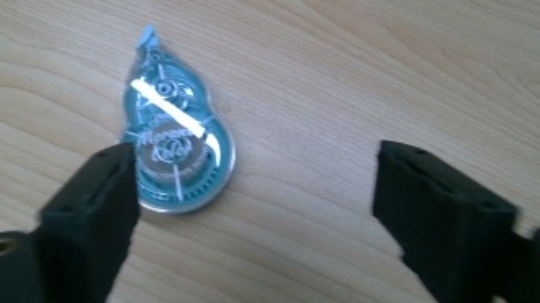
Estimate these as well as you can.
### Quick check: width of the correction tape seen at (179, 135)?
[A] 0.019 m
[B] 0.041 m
B

